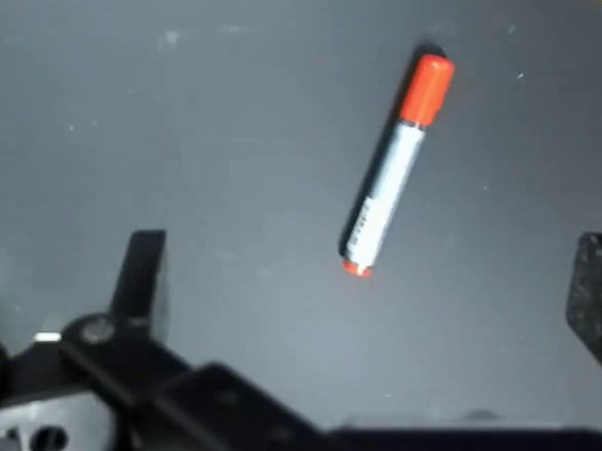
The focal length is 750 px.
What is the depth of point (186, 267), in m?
0.44
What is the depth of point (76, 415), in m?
0.11
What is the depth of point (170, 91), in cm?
40.9
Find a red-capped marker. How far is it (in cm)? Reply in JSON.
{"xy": [423, 98], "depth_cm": 40.8}
